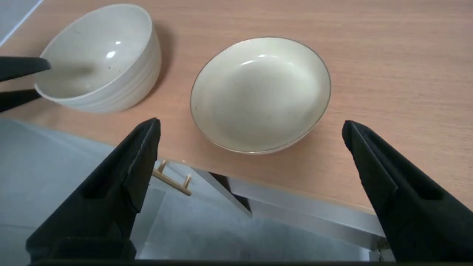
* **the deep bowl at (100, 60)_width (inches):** 6
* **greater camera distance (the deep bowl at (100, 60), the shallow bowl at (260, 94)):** deep bowl
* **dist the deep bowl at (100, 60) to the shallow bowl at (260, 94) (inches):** 9
